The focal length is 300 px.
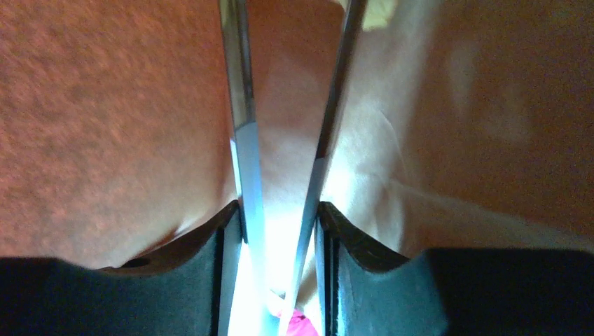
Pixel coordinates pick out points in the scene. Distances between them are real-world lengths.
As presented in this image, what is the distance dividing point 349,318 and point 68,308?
0.213 feet

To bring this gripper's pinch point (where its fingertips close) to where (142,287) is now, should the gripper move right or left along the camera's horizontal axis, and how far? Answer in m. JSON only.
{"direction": "left", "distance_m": 0.017}

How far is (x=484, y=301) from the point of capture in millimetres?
32

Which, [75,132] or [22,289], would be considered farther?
[75,132]

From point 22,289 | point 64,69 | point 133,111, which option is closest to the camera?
point 22,289

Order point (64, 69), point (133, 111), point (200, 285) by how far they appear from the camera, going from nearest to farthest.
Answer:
point (200, 285) → point (64, 69) → point (133, 111)

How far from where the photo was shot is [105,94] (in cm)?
11.9

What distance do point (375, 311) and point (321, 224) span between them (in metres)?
0.071

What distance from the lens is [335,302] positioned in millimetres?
103

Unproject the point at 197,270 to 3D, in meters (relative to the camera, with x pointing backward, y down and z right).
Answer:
(-0.078, 0.026, -0.026)

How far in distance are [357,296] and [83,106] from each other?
116mm

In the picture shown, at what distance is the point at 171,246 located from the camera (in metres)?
0.089

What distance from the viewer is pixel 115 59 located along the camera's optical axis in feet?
0.396

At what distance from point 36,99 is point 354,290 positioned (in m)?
0.117

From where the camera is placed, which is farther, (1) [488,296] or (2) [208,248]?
(2) [208,248]

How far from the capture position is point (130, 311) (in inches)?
2.00

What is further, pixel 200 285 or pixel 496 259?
pixel 200 285

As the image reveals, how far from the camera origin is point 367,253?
81 mm

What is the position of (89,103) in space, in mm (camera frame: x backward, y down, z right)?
(-114, -26, -79)

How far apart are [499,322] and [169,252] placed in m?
0.076

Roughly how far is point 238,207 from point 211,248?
0.046 m

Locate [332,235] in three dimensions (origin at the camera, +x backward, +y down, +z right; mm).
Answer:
(-103, 22, 12)

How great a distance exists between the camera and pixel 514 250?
0.036 m

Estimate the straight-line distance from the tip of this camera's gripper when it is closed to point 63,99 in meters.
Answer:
0.096

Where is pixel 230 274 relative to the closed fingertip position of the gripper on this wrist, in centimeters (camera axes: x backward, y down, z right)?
(2.8, 2.4, -1.9)

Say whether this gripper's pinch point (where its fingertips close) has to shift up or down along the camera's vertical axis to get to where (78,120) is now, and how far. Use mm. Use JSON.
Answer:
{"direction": "up", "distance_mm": 36}

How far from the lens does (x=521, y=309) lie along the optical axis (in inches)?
1.23
